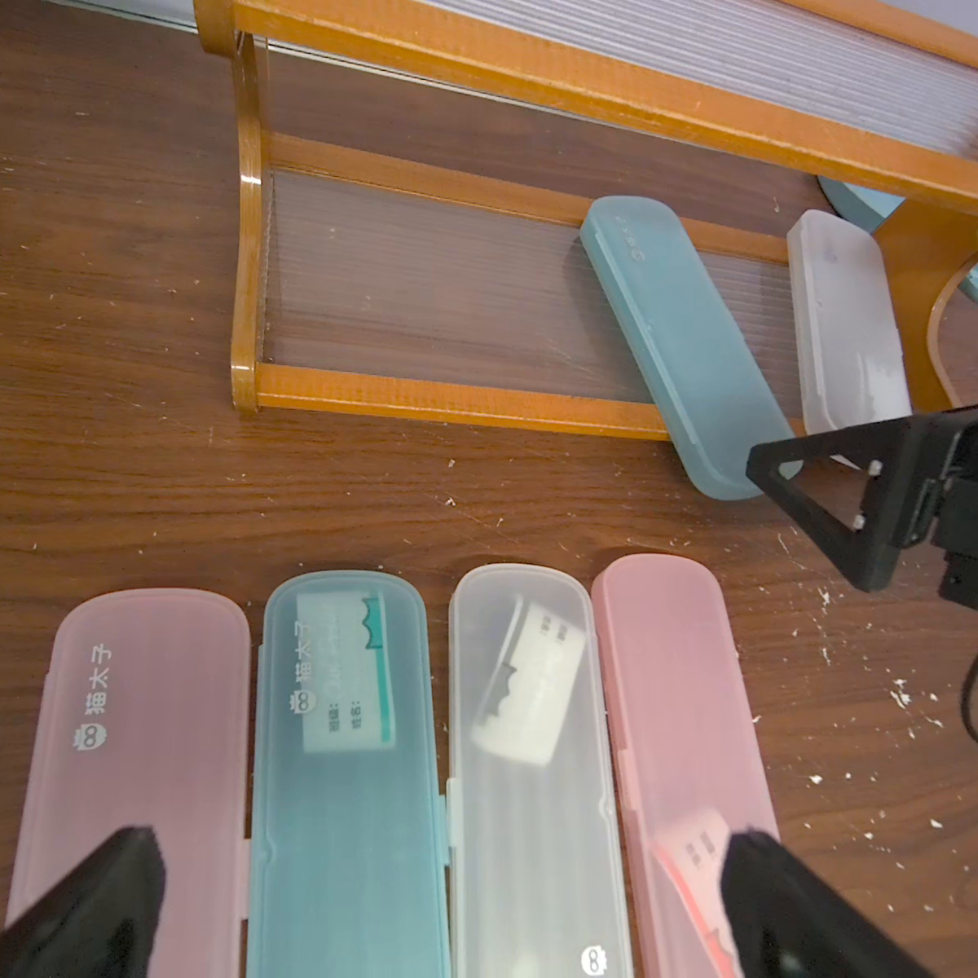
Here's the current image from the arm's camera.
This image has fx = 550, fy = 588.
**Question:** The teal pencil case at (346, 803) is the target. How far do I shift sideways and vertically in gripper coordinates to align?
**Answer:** left 1.8 inches, then down 4.2 inches

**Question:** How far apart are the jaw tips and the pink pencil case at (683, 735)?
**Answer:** 8.3 inches

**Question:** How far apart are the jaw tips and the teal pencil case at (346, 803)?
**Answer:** 5.8 inches

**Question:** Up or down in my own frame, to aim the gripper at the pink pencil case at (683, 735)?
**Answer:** down

